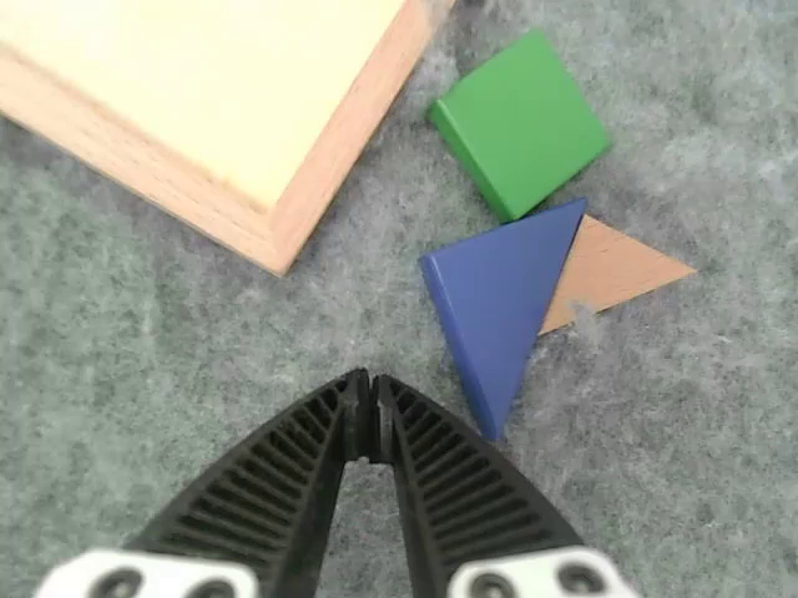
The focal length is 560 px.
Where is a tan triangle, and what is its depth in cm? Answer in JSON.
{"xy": [617, 274], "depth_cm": 14.7}
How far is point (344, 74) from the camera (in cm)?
13.9
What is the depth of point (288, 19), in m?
0.137
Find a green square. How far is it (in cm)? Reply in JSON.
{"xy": [518, 118], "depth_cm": 14.3}
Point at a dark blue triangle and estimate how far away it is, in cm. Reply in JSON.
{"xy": [498, 305], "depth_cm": 13.9}
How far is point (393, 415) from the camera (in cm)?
11.6
